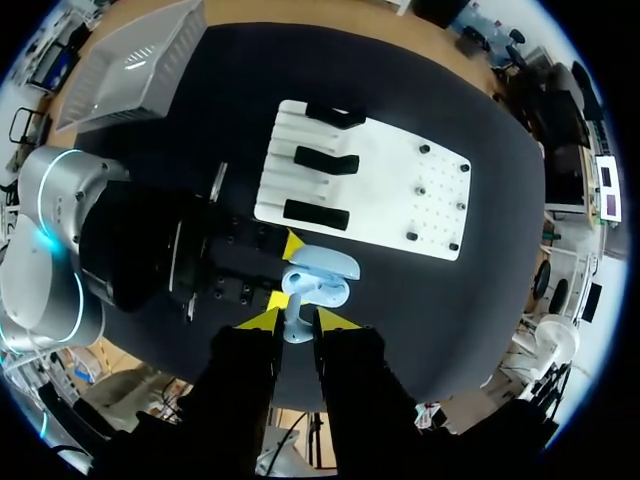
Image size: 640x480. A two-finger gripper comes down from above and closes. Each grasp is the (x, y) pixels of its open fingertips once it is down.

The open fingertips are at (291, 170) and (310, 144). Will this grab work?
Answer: Yes

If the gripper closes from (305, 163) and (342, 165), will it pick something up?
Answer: No

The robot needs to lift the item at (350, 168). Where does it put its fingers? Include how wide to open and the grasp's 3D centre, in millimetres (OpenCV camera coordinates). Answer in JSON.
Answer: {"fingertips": [[320, 181], [327, 147]], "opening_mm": 42, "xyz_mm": [20, -79, 234]}

